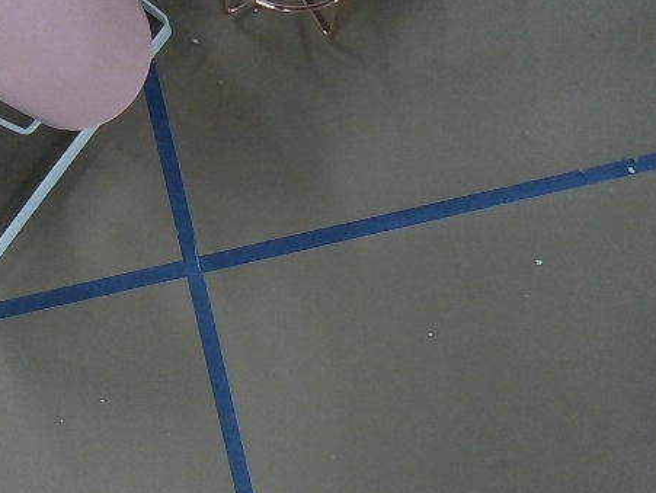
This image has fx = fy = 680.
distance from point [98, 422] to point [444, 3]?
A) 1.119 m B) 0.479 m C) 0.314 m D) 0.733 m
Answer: C
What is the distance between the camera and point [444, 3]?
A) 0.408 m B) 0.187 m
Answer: A
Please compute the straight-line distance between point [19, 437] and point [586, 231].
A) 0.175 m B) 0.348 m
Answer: B
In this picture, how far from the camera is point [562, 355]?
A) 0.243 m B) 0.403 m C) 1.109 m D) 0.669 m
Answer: B
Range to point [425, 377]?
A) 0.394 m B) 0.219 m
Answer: A
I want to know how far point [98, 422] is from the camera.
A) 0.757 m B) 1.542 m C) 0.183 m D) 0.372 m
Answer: D
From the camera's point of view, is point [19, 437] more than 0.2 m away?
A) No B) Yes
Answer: B
